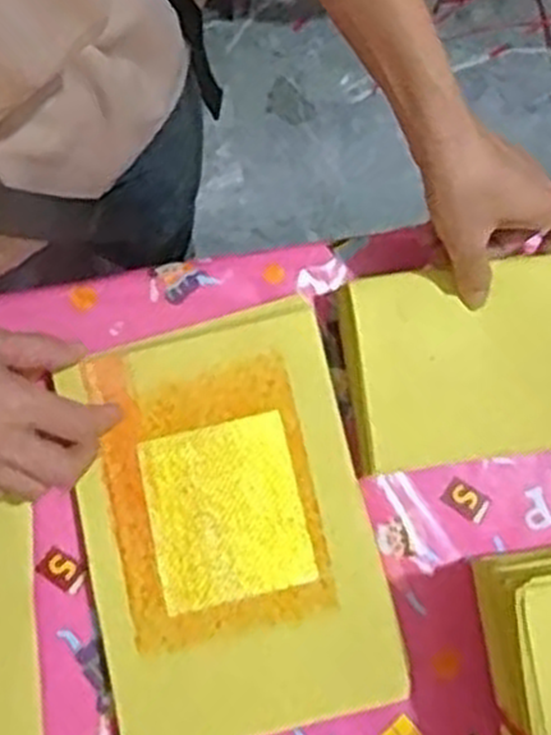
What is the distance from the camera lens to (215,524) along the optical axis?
0.57 meters

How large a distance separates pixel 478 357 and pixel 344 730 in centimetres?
23.4

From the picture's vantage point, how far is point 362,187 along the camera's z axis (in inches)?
53.24

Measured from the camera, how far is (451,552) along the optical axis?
58.2 cm

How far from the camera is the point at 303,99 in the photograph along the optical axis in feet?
4.43

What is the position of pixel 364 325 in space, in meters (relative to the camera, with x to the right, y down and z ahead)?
(0.053, -0.027, 0.553)

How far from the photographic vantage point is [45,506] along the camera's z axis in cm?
57.5

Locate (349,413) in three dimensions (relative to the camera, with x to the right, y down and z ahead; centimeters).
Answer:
(4.6, 2.5, 58.7)

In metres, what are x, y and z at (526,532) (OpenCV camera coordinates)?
(0.155, 0.098, 0.592)

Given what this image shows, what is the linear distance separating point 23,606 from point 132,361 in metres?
0.16

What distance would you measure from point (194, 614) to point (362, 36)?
0.34 meters

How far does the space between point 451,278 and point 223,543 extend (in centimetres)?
20.6

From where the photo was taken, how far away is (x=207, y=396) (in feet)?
1.88

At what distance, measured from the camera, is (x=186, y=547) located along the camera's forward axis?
572 mm

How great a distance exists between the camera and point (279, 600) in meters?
0.57

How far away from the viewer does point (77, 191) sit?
0.48 metres
